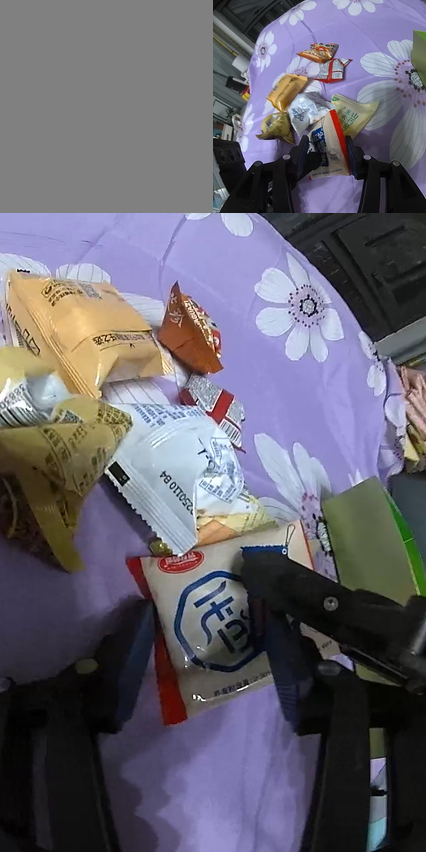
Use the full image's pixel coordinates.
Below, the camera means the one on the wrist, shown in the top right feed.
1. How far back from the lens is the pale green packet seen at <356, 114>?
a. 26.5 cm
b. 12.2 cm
b.
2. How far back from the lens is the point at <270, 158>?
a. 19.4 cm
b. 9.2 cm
a.
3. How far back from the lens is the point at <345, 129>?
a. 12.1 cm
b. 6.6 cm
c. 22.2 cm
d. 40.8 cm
a.
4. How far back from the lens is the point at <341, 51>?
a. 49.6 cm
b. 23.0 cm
b.
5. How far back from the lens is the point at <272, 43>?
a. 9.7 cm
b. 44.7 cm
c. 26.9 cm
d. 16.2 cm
b.
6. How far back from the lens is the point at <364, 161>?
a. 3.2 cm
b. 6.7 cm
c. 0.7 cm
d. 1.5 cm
b.
